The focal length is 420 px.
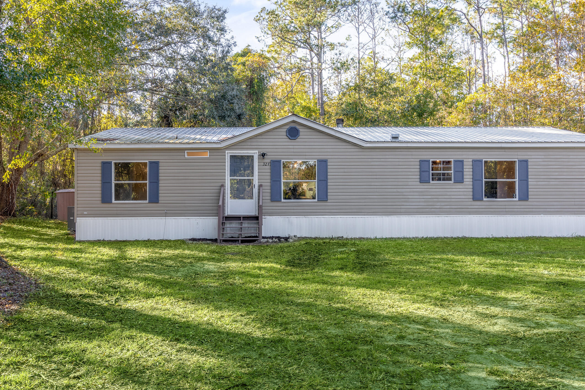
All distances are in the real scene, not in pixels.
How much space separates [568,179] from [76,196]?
1382cm

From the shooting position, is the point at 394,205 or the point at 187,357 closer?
the point at 187,357

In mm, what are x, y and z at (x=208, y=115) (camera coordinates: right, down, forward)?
(-3545, -3357, 17768)

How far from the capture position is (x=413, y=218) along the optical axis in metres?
12.3

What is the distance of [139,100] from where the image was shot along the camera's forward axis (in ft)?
55.5

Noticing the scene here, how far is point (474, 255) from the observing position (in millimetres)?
9253

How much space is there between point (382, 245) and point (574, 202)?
6.28 metres

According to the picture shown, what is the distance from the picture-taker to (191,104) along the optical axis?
680 inches

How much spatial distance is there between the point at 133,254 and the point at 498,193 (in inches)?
400

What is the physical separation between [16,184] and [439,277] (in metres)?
15.8

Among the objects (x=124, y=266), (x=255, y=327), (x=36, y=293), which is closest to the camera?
(x=255, y=327)

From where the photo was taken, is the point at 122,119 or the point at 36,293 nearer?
the point at 36,293

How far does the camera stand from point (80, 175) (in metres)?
11.4

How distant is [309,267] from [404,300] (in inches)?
99.5

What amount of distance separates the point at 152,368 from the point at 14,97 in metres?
5.08

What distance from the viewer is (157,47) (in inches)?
642

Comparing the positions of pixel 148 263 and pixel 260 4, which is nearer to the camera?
pixel 148 263

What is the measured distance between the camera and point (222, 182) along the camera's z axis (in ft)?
38.7

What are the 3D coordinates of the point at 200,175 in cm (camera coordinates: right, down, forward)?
(-258, -55, 1175)

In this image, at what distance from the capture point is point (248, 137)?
11.8m

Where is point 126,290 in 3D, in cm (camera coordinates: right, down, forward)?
(-245, 141, 623)

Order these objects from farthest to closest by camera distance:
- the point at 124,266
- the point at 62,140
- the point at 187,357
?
1. the point at 62,140
2. the point at 124,266
3. the point at 187,357

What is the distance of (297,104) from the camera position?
28.4 meters
